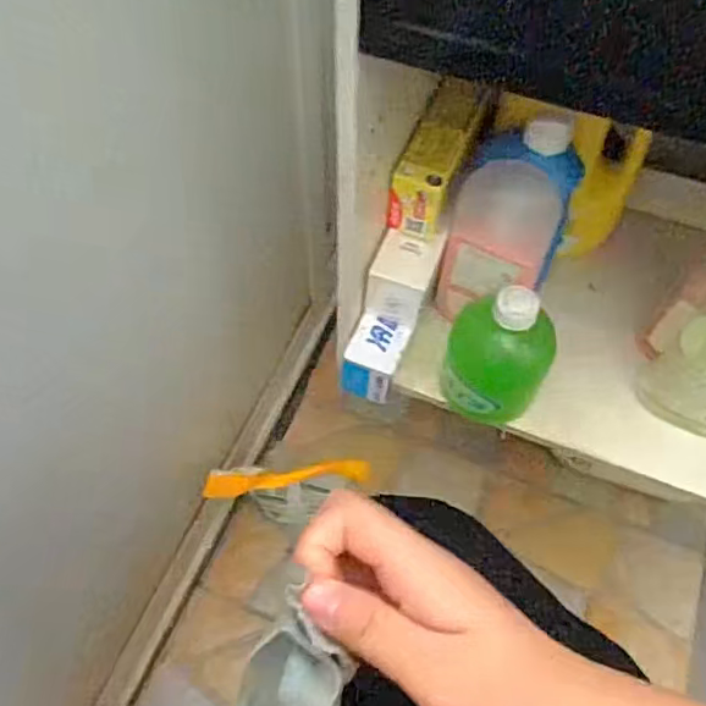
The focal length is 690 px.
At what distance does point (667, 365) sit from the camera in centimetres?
56.5

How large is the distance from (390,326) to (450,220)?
0.097 m

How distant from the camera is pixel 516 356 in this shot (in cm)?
52.5

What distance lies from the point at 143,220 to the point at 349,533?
488mm

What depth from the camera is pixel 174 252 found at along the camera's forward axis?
0.710 m

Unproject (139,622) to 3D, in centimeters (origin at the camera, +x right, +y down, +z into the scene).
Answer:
(-22.9, 28.9, 74.1)

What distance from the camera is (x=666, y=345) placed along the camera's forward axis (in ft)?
1.839

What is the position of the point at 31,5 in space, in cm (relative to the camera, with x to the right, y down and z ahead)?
(-22.6, -24.4, 48.5)

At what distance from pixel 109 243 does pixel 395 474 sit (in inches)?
20.70

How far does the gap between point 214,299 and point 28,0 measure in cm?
36.3

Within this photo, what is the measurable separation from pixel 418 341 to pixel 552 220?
0.154m

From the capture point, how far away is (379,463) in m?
0.978

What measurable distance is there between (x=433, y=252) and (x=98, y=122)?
12.13 inches

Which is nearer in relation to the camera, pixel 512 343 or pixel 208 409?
pixel 512 343

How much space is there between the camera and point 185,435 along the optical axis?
76.2 cm

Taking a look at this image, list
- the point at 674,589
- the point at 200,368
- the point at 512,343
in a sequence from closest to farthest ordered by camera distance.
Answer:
the point at 512,343
the point at 200,368
the point at 674,589

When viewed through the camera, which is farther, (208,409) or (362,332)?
(208,409)

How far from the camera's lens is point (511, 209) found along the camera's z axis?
52.2 cm

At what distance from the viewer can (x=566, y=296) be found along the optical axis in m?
0.682

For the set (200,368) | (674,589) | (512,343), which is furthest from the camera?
(674,589)

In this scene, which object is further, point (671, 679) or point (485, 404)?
point (671, 679)

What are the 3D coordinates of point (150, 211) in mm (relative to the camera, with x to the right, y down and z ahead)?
(-195, -136, 665)

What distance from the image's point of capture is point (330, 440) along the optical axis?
0.970 m
